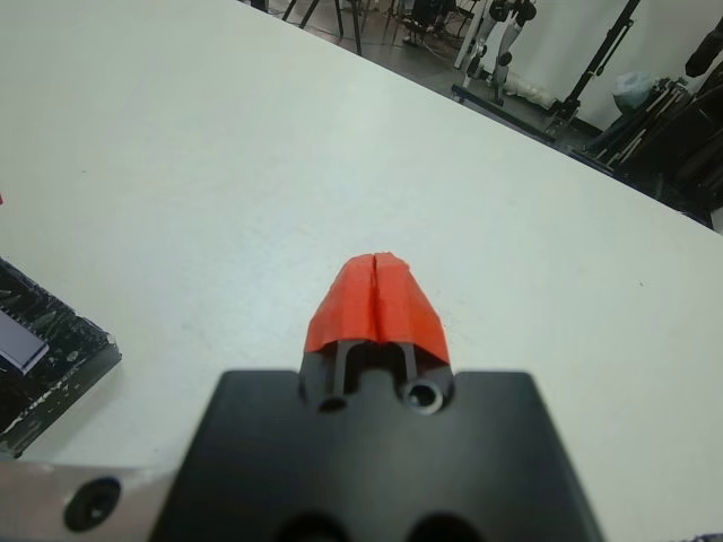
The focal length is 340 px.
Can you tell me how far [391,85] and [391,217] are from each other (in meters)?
0.305

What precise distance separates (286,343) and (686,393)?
284 mm

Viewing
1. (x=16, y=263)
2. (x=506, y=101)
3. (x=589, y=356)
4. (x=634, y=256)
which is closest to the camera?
(x=16, y=263)

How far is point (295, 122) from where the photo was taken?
34.3cm

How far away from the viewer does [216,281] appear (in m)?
0.198

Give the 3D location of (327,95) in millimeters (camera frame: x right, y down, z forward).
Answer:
(-54, -236, 404)

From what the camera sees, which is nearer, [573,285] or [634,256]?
[573,285]

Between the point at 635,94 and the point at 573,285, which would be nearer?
the point at 573,285

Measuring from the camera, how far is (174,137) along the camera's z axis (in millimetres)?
276

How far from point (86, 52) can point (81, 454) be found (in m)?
0.404

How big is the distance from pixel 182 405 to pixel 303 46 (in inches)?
20.93

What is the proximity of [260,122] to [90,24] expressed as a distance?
0.872ft

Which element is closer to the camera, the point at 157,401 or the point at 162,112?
the point at 157,401

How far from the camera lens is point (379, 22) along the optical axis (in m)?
3.560

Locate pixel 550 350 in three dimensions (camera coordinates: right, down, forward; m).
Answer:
(0.123, 0.040, 0.232)

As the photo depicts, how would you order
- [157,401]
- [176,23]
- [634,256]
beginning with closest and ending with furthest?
1. [157,401]
2. [634,256]
3. [176,23]

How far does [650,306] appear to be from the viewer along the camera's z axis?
0.298m

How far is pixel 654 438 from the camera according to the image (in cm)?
20.7

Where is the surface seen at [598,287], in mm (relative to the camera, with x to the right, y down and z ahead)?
(198, -4, 295)

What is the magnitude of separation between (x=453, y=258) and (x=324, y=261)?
0.343 feet

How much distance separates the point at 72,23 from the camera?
0.365 meters

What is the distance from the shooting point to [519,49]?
280.9 cm

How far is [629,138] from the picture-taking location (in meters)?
2.335
